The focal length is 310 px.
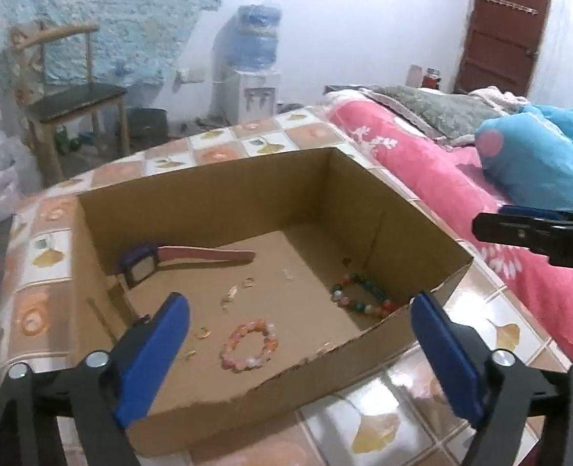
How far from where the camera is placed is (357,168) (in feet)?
1.108

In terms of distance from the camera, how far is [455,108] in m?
0.724

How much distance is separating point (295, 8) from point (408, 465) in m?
2.138

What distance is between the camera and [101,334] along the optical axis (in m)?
0.204

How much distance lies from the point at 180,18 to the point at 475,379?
1.923 m

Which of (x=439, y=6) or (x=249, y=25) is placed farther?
(x=439, y=6)

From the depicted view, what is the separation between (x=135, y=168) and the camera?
513mm

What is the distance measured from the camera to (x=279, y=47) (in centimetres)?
174.5

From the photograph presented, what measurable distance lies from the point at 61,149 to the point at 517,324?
6.527 ft

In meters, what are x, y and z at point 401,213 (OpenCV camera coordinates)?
(0.115, -0.018, 0.298)

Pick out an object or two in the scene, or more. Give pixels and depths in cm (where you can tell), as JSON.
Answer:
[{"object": "pink-strapped watch", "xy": [176, 253], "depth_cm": 33.4}, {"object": "multicoloured bead necklace", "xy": [358, 294]}, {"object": "tiled tabletop", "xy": [279, 465], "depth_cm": 19.8}, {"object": "pink bead bracelet", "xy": [248, 345]}, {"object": "open cardboard box", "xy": [218, 194], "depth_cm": 33.5}]

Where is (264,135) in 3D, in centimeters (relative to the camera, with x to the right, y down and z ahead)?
(-4.6, -19.9, 62.2)

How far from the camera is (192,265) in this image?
349 mm

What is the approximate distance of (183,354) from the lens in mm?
265

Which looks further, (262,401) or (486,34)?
(486,34)

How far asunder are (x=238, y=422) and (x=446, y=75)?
10.555 ft

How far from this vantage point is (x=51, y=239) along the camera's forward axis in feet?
1.135

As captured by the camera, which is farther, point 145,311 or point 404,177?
point 404,177
